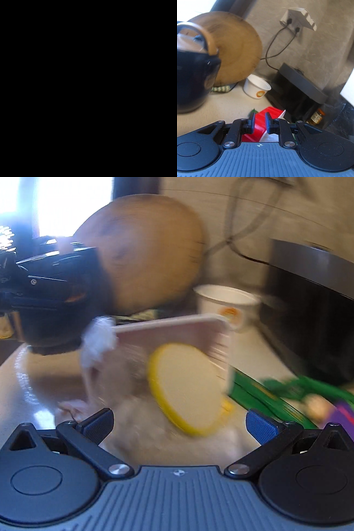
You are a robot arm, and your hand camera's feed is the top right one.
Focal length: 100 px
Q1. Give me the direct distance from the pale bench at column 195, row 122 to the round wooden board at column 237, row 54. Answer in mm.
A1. about 305 millimetres

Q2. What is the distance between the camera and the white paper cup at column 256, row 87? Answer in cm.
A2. about 48 centimetres

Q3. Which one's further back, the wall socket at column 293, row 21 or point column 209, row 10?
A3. the wall socket at column 293, row 21

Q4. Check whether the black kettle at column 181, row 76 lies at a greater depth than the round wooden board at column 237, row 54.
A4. no

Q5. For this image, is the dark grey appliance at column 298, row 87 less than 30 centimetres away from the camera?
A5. no

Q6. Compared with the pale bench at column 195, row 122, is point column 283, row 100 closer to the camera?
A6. no

